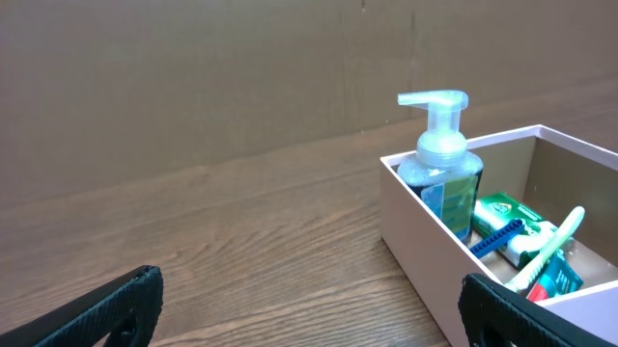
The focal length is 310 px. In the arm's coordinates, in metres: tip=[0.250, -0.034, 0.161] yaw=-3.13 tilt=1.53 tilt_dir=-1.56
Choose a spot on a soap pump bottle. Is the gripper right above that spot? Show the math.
Soap pump bottle: at (440, 172)
Spot straight below the gripper: below the picture
Error right in the picture ≈ 0.109 m
Error up in the picture ≈ 0.178 m
Picture right, in the arm's axes = (cos(yaw), sin(yaw)) = (cos(-3.13), sin(-3.13)) = (-1.000, -0.012)
Picture up, in the arm's axes = (-sin(yaw), cos(yaw)) = (0.012, -1.000)
Move = error right × picture right + error up × picture up = 0.109 × (-1.000, -0.012) + 0.178 × (0.012, -1.000) = (-0.107, -0.179) m
Goal = tip + move = (0.250, -0.034) + (-0.107, -0.179) = (0.143, -0.213) m
Length of the move = √((-0.107)² + (-0.179)²) = 0.209 m
Lined up (within 0.02 m)? 0.209 ≥ 0.02, so no
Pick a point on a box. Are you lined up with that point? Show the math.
Box: at (554, 172)
Spot straight below the gripper: below the picture
Error right in the picture ≈ 0.250 m
Error up in the picture ≈ 0.223 m
Picture right, in the arm's axes = (cos(yaw), sin(yaw)) = (cos(-3.13), sin(-3.13)) = (-1.000, -0.012)
Picture up, in the arm's axes = (-sin(yaw), cos(yaw)) = (0.012, -1.000)
Move = error right × picture right + error up × picture up = 0.250 × (-1.000, -0.012) + 0.223 × (0.012, -1.000) = (-0.247, -0.226) m
Goal = tip + move = (0.250, -0.034) + (-0.247, -0.226) = (0.003, -0.260) m
Length of the move = √((-0.247)² + (-0.226)²) = 0.335 m
Lined up (within 0.02 m)? 0.335 ≥ 0.02, so no
